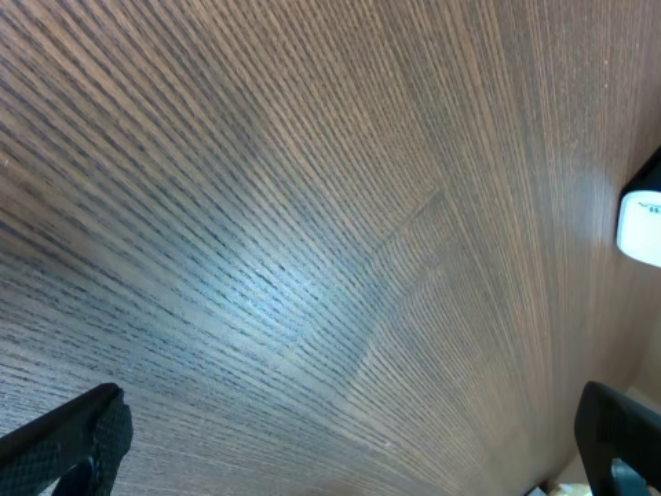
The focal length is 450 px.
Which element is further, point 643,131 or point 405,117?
point 643,131

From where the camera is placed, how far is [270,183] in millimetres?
125

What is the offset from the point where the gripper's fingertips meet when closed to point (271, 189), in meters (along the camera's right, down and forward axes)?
(-0.020, -0.050, 0.031)

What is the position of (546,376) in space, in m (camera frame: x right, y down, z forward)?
(0.202, 0.121, 0.407)

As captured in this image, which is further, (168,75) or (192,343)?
(192,343)

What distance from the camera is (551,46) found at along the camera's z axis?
0.564 ft

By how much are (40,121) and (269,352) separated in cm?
9.8

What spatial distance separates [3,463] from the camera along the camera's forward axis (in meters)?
0.066

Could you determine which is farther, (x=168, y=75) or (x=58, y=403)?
(x=58, y=403)

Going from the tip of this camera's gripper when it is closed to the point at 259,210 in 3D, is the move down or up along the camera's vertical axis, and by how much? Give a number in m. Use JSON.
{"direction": "up", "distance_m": 0.045}

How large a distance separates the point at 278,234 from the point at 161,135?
45 mm

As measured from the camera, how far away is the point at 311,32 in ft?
0.364

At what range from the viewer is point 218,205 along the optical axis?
118 millimetres

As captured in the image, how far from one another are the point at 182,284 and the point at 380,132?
74 millimetres

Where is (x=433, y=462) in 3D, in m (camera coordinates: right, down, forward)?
(0.075, 0.157, 0.323)

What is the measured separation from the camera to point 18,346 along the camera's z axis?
4.12 inches

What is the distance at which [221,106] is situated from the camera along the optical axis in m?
0.106

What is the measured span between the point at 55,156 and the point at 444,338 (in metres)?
0.195

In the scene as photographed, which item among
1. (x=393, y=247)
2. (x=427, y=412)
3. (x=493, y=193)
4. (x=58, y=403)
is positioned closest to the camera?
(x=58, y=403)

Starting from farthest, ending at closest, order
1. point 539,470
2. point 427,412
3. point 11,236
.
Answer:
point 539,470, point 427,412, point 11,236

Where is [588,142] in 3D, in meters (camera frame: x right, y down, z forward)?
(0.138, -0.056, 0.231)

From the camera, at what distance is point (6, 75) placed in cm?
8.1

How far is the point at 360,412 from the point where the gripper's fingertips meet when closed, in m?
0.132

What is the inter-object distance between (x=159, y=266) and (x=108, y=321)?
0.061 feet

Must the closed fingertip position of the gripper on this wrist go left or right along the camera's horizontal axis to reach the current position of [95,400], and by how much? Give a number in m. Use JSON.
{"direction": "left", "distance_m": 0.049}

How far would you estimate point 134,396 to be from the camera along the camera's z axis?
131 mm

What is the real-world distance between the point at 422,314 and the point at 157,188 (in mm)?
141
